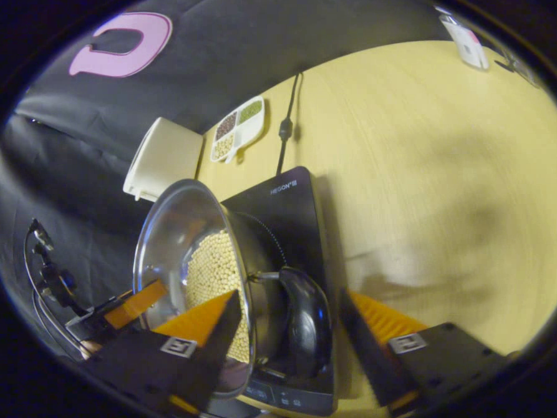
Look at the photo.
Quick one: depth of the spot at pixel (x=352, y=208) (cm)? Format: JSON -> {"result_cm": 17.8}
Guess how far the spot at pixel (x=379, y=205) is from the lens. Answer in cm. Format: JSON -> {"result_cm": 16.2}
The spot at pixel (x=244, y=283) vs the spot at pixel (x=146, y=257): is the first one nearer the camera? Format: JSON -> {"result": true}
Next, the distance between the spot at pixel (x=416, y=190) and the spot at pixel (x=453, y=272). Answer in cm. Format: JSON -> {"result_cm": 8.6}
